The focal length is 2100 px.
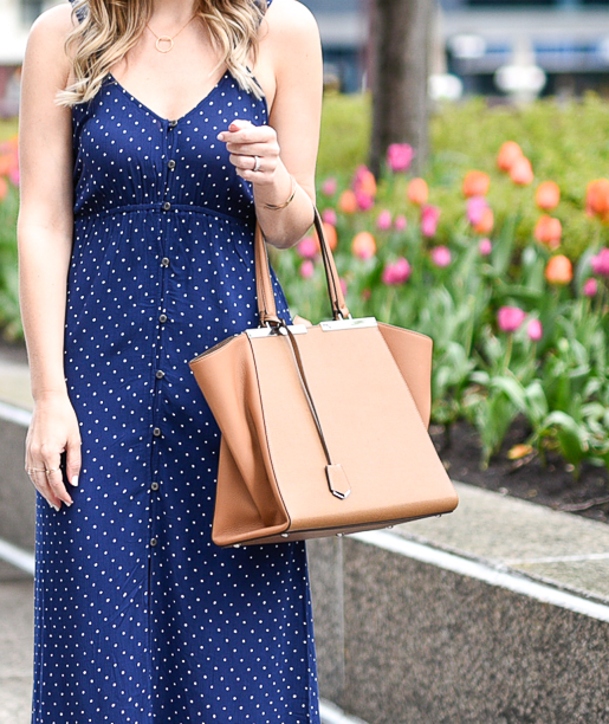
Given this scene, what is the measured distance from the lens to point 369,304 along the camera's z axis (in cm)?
750

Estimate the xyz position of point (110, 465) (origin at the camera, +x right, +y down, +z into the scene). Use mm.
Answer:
(-326, 174, 3525)

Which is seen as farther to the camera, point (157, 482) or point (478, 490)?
point (478, 490)

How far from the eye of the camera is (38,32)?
3.51 meters

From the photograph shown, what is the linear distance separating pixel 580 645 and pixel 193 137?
5.22 ft

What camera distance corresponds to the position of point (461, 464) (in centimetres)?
645

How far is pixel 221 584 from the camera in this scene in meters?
3.57

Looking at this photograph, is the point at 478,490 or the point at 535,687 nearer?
the point at 535,687

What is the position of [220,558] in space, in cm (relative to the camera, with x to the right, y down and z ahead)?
(-14, 33, 356)

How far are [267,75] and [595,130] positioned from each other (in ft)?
27.8

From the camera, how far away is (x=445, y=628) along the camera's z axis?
5.07 m

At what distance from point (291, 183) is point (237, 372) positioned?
32 centimetres

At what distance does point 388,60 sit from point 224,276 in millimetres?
6304

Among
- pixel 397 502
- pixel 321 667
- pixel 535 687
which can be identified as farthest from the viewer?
pixel 321 667

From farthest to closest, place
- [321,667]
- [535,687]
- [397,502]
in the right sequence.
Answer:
[321,667]
[535,687]
[397,502]

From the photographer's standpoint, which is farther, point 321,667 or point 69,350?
point 321,667

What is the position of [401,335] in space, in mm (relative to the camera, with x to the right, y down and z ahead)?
(164, -45, 3572)

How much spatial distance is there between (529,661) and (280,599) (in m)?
1.25

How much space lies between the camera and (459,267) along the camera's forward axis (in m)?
7.40

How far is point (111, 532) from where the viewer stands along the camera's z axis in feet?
11.6

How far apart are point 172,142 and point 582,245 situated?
4.20 meters

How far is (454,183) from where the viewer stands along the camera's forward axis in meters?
10.1

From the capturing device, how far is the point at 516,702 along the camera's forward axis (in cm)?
478
